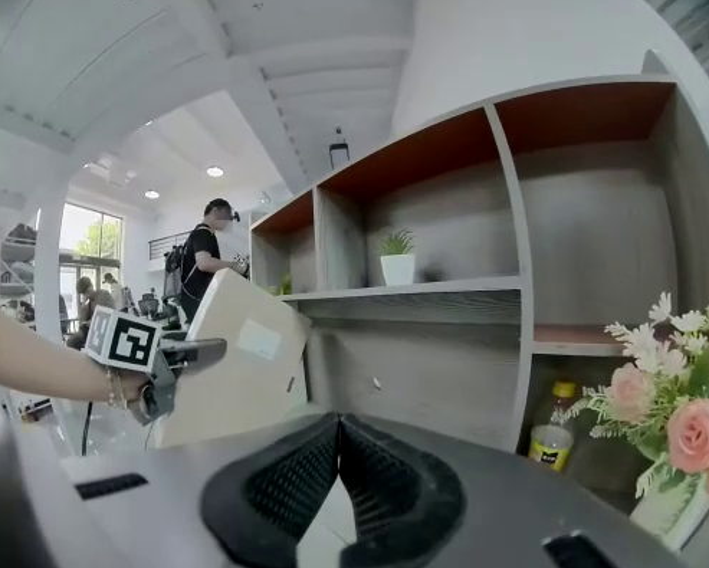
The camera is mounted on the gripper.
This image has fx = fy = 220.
Depth-wise, of the held box at (236,360) and the point at (376,445), the nearer is the point at (376,445).
The estimated depth of the point at (486,299) from the camera is 31.0 cm.
Seen from the camera, the point at (420,406) lies at a depth of 39.0 cm.
By my estimate, the point at (307,358) is 63.5 cm from the camera.
From the viewpoint of this photo, the point at (436,183) is 38.2 cm away.
The camera is separated from the point at (409,409) by 40.6 cm.
The camera sees the point at (406,411) at a depth of 41.0 cm.
